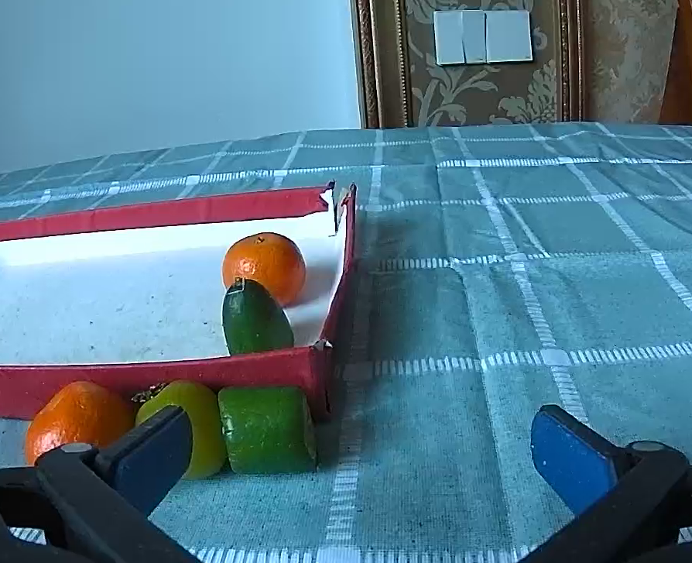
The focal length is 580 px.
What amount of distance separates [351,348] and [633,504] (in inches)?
8.07

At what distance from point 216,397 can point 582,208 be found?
31.9 centimetres

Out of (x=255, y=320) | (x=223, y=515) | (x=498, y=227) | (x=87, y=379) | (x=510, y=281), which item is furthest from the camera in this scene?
(x=498, y=227)

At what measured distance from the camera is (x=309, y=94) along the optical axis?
0.941m

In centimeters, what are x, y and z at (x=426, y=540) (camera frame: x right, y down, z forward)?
(2.5, 8.1, 16.7)

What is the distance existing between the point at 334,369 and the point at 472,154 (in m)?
0.367

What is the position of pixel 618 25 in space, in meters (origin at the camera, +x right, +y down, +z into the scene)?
(0.530, -0.500, 0.962)

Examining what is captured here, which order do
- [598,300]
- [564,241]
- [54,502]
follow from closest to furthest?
[54,502]
[598,300]
[564,241]

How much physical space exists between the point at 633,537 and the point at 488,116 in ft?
3.120

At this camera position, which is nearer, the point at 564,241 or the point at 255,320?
the point at 255,320

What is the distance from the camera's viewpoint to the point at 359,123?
38.35 inches

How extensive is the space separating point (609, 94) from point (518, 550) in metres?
1.072

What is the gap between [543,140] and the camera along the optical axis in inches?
23.29

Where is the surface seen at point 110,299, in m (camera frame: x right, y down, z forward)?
(-0.144, 0.011, 0.335)

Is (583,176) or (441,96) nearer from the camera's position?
(583,176)

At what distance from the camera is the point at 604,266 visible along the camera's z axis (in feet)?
1.053

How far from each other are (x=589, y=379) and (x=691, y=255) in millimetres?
158

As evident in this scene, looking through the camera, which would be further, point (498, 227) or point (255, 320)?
point (498, 227)

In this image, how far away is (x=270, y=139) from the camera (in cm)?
68.8

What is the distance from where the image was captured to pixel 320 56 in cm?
91.8

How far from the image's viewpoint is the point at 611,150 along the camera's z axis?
534 mm

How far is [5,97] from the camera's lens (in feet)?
2.754

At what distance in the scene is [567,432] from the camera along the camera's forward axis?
112 millimetres
